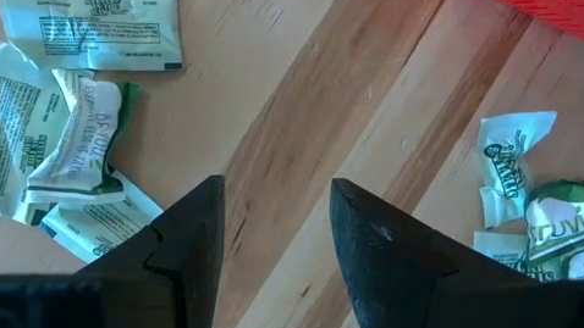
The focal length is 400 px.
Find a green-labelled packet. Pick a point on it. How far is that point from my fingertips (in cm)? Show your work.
Where the fingertips would meet: at (283, 199), depth ≈ 11.0 cm
Green-labelled packet: at (568, 216), depth ≈ 19.5 cm
Forward = object depth − fingertip depth = 19.5 − 11.0 = 8.5 cm
Right of the fingertips ≈ 15.0 cm
Down from the fingertips ≈ 2.4 cm
Distance = √(forward² + right² + down²) = √(8.5² + 15.0² + 2.4²) = 17.4 cm
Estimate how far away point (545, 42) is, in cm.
19.5
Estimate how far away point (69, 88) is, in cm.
13.9
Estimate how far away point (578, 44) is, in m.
0.199
